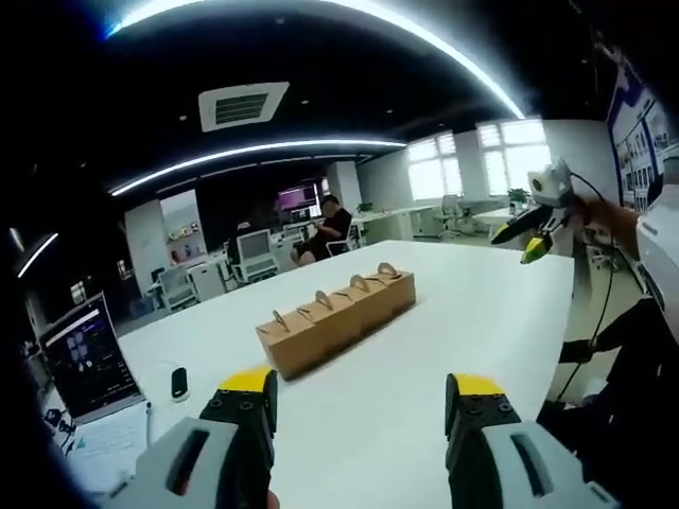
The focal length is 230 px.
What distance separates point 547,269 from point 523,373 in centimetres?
52.2

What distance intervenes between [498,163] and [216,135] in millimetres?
5127

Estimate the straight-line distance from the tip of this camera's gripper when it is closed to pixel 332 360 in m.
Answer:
0.32

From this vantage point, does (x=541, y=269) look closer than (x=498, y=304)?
No

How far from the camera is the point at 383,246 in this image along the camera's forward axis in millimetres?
1309

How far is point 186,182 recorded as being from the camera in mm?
3630

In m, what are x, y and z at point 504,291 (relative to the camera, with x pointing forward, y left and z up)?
(0.521, -0.407, -0.053)

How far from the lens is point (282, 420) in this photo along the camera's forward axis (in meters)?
0.27

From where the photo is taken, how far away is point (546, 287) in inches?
18.37

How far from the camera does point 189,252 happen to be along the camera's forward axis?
306.6 centimetres

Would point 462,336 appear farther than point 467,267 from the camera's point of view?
No

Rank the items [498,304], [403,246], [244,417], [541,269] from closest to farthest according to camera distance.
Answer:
[244,417] < [498,304] < [541,269] < [403,246]

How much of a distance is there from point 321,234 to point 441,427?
260.4 cm

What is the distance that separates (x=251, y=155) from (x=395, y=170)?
3.74 metres

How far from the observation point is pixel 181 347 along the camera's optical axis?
0.51 meters

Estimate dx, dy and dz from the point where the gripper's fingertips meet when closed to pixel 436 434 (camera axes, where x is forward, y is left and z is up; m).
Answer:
(0.090, -0.103, -0.154)

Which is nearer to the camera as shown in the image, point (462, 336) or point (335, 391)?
point (335, 391)

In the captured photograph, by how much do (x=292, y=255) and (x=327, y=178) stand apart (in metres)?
4.00

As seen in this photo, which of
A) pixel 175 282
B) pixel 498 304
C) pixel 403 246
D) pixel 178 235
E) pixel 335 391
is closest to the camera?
pixel 335 391

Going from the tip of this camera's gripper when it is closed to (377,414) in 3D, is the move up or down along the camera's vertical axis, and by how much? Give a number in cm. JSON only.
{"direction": "down", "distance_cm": 15.0}

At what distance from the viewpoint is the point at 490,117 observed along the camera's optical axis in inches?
126.11

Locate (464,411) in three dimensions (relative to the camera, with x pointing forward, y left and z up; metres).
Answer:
(0.067, -0.041, -0.054)

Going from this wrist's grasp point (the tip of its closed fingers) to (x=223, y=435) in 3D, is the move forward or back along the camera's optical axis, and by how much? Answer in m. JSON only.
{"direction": "back", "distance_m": 0.078}

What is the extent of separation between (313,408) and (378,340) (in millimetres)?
201

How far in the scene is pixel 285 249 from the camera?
320.2cm

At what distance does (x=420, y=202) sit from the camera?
541.6 centimetres

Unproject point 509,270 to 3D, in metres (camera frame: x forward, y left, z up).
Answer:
(0.633, -0.518, 0.003)
